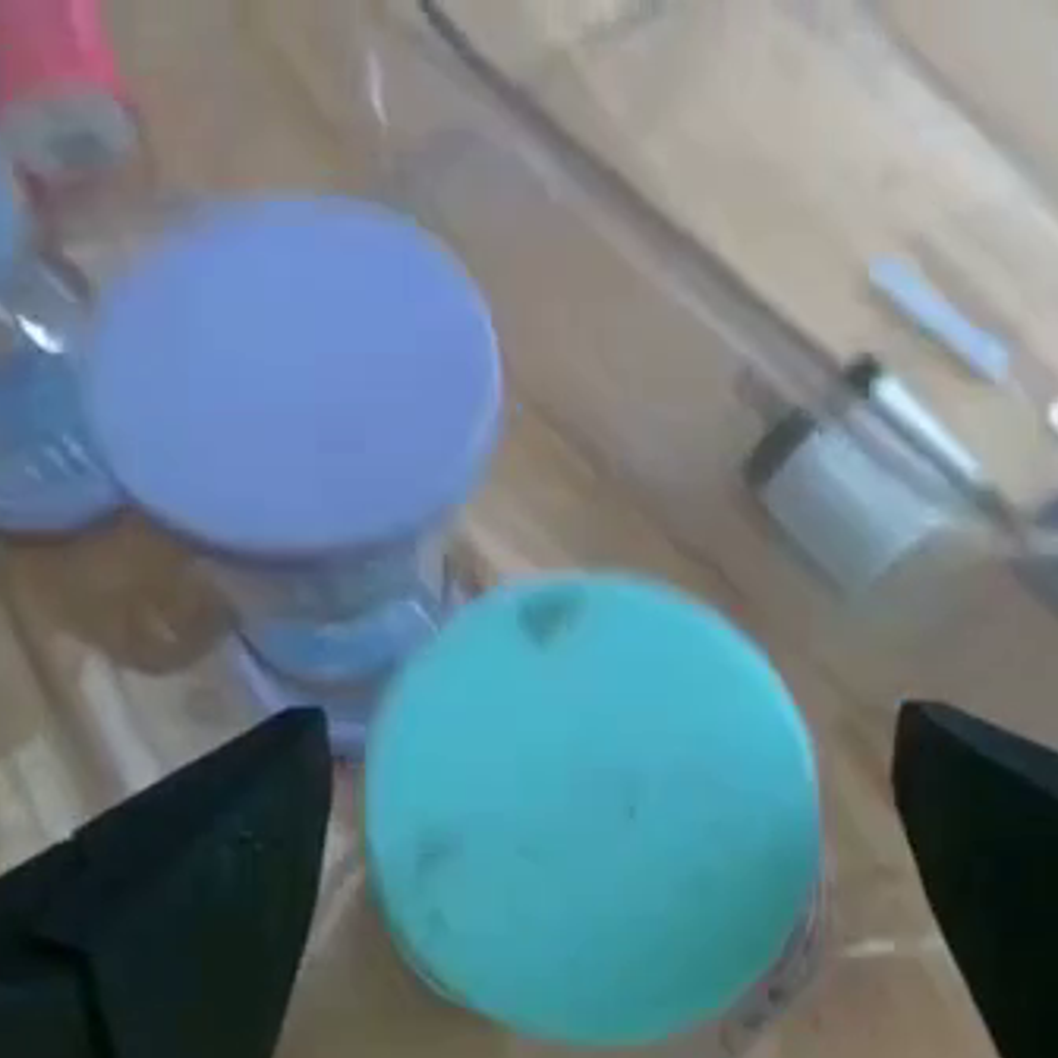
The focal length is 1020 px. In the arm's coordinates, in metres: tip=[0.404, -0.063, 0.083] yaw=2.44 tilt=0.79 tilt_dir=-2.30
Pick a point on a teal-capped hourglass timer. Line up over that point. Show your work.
Teal-capped hourglass timer: at (587, 807)
Where the gripper would land: (635, 742)
Offset right in the image ≈ -0.006 m
Offset up in the image ≈ -0.009 m
Image right, in the arm's axes = (cos(yaw), sin(yaw)) = (cos(2.44), sin(2.44)) = (-0.764, 0.645)
Image up, in the arm's axes = (-sin(yaw), cos(yaw)) = (-0.645, -0.764)
Move = offset right × image right + offset up × image up = -0.006 × (-0.764, 0.645) + (-0.009) × (-0.645, -0.764) = (0.010, 0.003) m
Goal = tip + move = (0.404, -0.063) + (0.010, 0.003) = (0.414, -0.060) m
Length of the move = √(0.010² + 0.003²) = 0.010 m
Lined up to begin with (within 0.02 m)? 0.010 < 0.02, so yes
